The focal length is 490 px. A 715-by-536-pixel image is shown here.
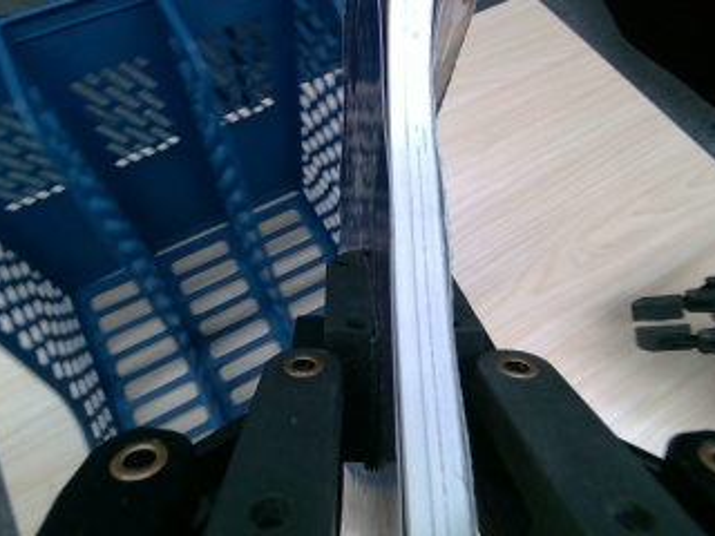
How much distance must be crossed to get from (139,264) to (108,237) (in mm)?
54

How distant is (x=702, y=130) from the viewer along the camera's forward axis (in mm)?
1392

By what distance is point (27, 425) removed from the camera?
41.5 centimetres

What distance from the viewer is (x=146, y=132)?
0.36 meters

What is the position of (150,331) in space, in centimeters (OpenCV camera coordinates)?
(-19.7, 6.1, 45.4)

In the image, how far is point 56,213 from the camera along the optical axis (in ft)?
1.22

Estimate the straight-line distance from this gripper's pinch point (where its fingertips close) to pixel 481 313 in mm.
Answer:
389

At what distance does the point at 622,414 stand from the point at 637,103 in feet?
1.29

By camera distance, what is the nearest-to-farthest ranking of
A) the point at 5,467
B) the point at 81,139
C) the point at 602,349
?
the point at 81,139, the point at 5,467, the point at 602,349

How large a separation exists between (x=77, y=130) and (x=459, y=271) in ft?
1.18

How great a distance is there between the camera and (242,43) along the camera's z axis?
0.34 meters

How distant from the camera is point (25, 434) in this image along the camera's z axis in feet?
1.35

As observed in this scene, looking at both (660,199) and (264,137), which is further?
(660,199)

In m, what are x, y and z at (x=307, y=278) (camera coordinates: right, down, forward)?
(-0.051, 0.010, 0.487)

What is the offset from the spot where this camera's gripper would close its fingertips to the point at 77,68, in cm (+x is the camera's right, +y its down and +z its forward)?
(-17.7, -13.0, 17.6)

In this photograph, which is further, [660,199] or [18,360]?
[660,199]

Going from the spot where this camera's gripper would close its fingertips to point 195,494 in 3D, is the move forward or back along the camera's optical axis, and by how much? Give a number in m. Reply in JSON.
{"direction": "back", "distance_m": 0.053}

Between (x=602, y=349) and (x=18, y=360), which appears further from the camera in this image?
(x=602, y=349)

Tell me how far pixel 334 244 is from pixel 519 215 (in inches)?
8.12

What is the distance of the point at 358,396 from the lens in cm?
8.1

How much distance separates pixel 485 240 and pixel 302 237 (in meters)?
0.19

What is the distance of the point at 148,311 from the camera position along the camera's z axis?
18.20 inches

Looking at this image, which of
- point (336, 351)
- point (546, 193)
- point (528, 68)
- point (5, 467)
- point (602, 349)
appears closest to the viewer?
point (336, 351)

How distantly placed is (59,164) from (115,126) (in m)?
0.11

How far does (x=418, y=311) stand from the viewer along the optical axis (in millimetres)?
67

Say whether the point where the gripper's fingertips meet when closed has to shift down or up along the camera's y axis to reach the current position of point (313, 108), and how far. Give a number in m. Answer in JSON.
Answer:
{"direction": "up", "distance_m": 0.131}

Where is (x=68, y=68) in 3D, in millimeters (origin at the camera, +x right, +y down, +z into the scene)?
(-175, -121, 286)
